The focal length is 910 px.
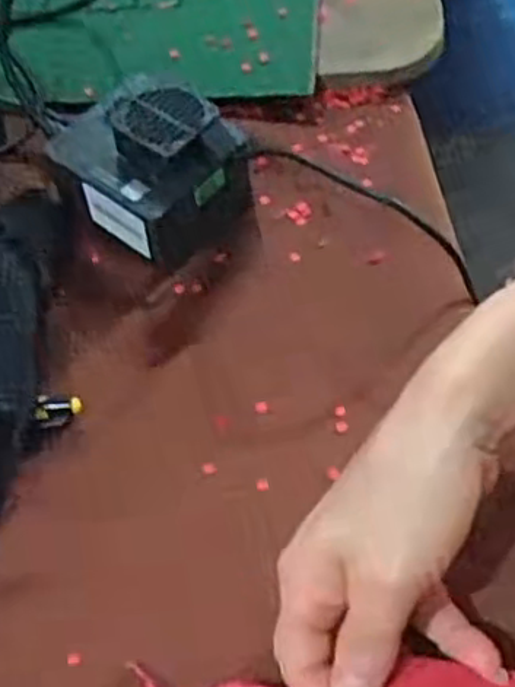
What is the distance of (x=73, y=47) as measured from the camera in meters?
0.558

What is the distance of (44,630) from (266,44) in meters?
0.347

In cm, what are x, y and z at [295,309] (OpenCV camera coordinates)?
(1.9, -1.6, 44.8)

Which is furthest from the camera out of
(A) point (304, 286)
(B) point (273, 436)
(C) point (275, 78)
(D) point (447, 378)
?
(C) point (275, 78)

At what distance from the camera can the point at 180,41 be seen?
0.549 meters

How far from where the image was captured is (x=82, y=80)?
0.539 meters

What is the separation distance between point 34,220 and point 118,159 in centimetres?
6.8

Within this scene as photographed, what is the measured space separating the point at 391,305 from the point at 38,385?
0.172 metres

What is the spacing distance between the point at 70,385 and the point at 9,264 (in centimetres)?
7.8

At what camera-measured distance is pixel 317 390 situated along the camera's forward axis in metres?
0.421

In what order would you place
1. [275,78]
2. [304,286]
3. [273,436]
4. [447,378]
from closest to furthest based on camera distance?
[447,378] < [273,436] < [304,286] < [275,78]

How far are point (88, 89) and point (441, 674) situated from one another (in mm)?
376

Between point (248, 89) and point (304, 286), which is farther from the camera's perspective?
point (248, 89)

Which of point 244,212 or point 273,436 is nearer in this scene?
point 273,436

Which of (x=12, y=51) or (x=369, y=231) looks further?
(x=12, y=51)

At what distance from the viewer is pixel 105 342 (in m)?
0.452

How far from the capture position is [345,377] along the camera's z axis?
426mm

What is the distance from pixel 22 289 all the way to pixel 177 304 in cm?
7.7

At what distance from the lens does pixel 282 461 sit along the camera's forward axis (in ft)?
1.305

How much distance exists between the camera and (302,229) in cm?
47.8

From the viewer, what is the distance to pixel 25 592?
377 mm

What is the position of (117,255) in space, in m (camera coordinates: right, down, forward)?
(-0.071, -0.045, 0.477)

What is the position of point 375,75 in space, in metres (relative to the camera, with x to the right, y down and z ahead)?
(0.069, -0.157, 0.533)
